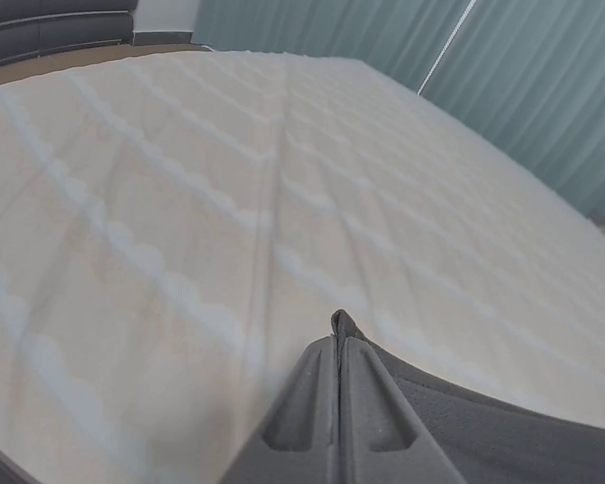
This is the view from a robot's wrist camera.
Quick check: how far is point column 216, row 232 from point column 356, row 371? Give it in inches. 5.6
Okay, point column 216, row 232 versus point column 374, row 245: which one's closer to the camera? point column 216, row 232
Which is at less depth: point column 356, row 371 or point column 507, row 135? point column 356, row 371
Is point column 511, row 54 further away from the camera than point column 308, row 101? Yes.
